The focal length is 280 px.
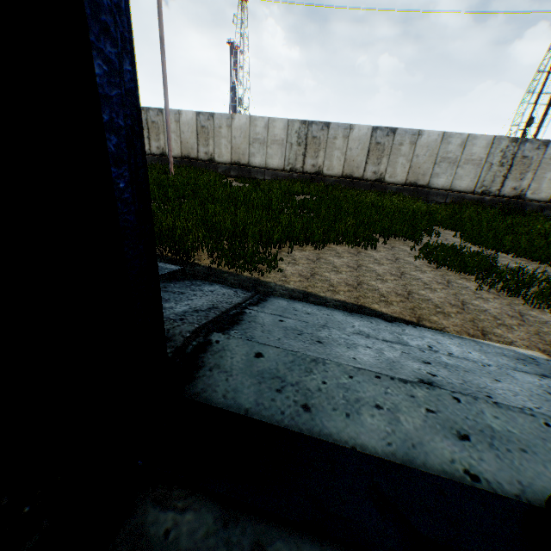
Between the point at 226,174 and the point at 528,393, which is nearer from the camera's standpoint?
the point at 528,393

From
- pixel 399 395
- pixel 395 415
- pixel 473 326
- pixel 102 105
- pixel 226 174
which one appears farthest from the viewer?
pixel 226 174

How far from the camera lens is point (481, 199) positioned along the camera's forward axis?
50.9 feet

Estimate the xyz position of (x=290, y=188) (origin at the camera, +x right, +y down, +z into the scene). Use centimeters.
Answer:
(79, -455, 1448)

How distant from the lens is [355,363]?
272 centimetres

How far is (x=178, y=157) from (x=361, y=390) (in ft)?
67.4

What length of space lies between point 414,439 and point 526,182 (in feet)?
61.6

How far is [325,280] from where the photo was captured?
19.2 feet

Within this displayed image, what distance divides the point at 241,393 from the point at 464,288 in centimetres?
591

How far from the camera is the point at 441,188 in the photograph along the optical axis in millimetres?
15859

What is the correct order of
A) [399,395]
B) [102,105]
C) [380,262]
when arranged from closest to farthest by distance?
[102,105]
[399,395]
[380,262]

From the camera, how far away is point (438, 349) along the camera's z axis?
3598 millimetres

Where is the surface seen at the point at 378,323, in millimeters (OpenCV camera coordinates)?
(1634, 759, 4375)

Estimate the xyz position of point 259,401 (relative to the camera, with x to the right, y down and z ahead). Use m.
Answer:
(-0.13, 1.01, 2.21)

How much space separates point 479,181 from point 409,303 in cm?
1445

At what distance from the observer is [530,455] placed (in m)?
2.00

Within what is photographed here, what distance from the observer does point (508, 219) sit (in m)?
12.4

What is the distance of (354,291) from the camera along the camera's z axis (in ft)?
18.1

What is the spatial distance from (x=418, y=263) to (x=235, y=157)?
14.7 m

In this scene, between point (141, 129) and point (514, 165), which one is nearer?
point (141, 129)

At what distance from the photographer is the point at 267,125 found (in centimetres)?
1688

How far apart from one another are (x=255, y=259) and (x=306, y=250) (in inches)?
72.0

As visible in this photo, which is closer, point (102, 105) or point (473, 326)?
point (102, 105)
